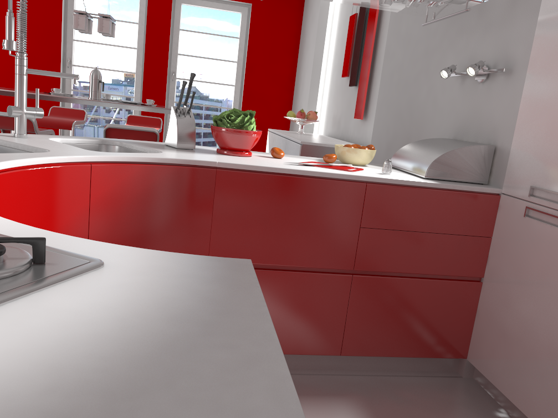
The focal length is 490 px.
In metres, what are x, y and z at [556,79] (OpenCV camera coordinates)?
(1.02, -0.48, 1.81)

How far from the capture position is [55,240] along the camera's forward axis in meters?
0.70

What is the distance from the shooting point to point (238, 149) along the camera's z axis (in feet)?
6.98

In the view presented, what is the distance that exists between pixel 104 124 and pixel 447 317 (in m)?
5.55

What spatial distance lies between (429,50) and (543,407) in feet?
6.44

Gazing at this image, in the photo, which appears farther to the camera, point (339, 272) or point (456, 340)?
point (456, 340)

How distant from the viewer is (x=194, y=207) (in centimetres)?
187

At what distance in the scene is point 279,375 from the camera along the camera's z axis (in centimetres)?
41

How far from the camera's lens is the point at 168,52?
20.8 feet

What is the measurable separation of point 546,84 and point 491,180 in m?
0.46

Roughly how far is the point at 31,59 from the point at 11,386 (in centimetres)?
672

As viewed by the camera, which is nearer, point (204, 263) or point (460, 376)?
point (204, 263)

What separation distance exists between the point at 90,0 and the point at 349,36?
3446 millimetres

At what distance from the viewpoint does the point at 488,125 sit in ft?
7.24

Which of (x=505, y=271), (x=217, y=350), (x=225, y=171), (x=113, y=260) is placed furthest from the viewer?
(x=505, y=271)

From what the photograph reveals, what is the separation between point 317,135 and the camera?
17.4 feet

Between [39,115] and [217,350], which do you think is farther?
[39,115]

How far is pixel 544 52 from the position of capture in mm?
1884

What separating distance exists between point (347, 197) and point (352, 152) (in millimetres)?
405

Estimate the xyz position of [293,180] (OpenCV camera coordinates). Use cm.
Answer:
(6, -11, 192)

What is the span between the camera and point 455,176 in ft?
6.97

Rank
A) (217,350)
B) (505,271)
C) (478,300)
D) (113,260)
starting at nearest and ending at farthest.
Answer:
(217,350), (113,260), (505,271), (478,300)

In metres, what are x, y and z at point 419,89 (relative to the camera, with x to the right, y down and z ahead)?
(0.84, -0.71, 2.93)
